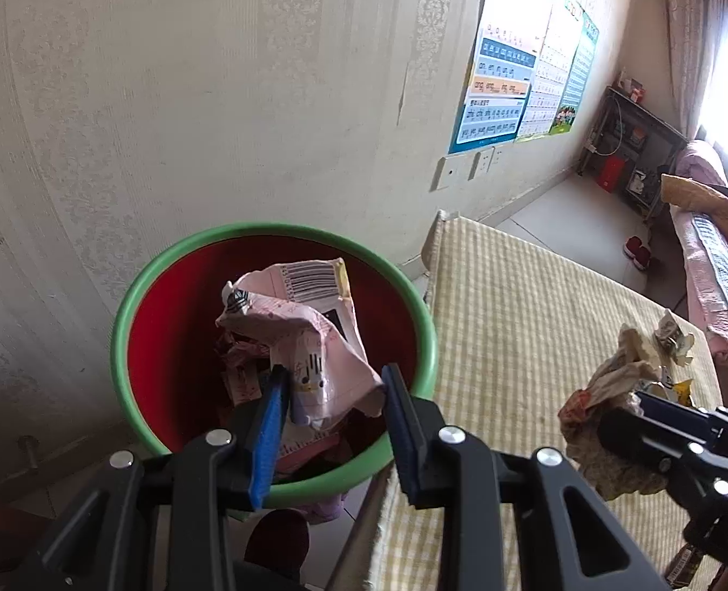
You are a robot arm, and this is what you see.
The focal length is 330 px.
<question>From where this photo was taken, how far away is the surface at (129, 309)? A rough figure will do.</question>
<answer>It's about 21 centimeters away.</answer>
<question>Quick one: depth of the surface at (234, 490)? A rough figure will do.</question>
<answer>About 6 centimeters from the camera.</answer>
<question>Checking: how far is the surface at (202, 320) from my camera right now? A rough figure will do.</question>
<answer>About 32 centimeters from the camera.</answer>
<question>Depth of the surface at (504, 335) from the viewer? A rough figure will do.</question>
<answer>It's roughly 29 centimeters from the lens.</answer>
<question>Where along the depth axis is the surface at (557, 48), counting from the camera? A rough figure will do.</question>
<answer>It's about 71 centimeters away.</answer>
